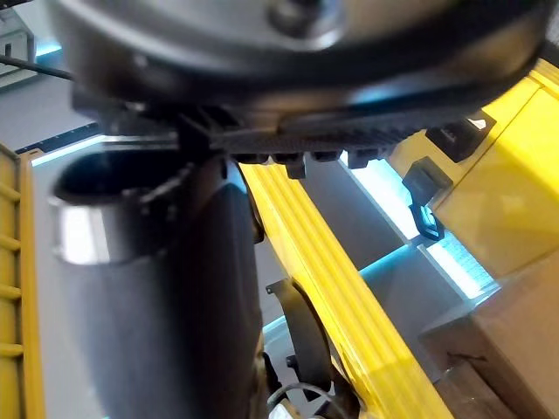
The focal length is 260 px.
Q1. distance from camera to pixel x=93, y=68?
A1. 49 mm

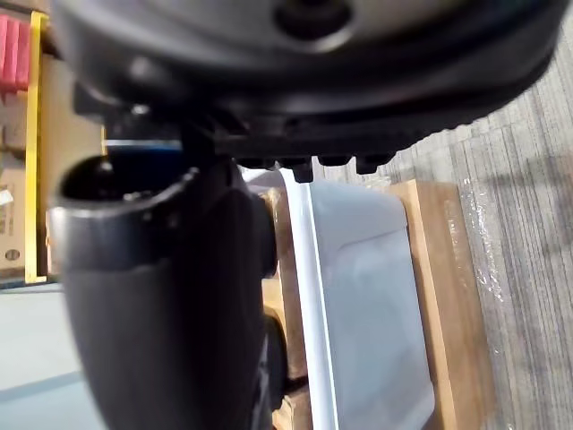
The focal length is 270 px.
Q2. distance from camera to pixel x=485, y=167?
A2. 632 mm

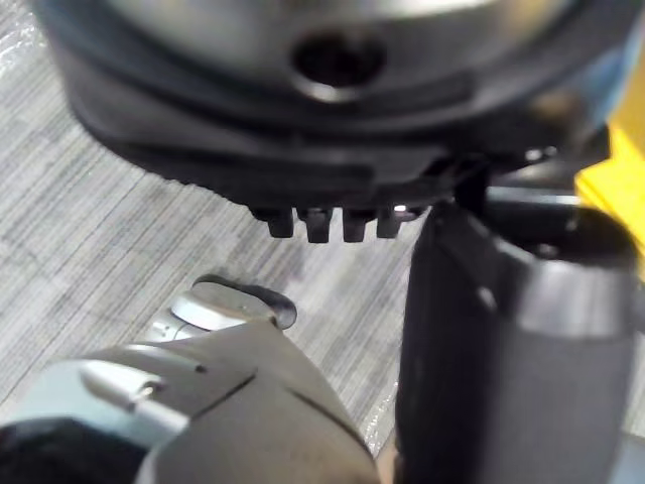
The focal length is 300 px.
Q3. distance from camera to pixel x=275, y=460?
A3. 82 mm

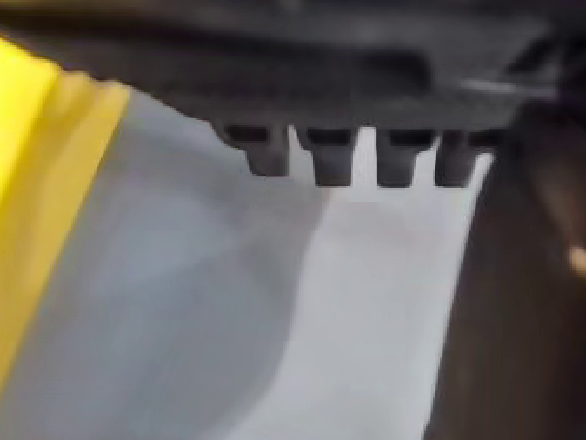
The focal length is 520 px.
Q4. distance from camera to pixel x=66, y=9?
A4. 51 mm

